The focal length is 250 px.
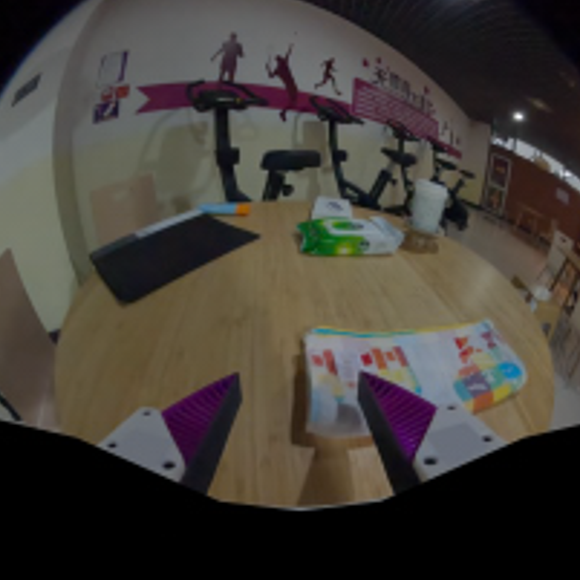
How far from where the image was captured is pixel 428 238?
52.2cm

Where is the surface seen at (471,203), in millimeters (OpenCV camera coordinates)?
(5231, -2470, 5558)

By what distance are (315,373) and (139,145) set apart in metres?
1.902

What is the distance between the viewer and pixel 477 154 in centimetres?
474.2

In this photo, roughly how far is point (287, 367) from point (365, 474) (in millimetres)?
134

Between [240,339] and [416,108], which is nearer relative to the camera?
[240,339]

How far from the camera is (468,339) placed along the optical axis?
0.266 m

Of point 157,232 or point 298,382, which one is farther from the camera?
point 157,232

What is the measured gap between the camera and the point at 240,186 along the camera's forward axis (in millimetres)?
2052

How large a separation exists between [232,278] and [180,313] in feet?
0.349

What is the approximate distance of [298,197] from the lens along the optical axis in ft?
8.161

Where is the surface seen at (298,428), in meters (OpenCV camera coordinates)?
(0.006, 0.120, 0.195)

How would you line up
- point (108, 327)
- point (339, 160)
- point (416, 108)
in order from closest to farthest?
point (108, 327) < point (339, 160) < point (416, 108)

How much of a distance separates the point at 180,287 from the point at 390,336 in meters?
0.303

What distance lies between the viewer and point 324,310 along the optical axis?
0.333m

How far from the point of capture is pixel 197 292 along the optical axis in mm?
352

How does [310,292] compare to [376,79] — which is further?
[376,79]

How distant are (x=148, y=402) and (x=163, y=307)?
15.3cm

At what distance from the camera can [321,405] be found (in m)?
0.198

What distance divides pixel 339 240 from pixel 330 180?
8.027 feet

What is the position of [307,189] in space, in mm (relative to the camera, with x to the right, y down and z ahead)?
(175, -1053, 2490)

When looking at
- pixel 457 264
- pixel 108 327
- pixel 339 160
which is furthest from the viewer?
pixel 339 160

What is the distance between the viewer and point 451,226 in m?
3.586
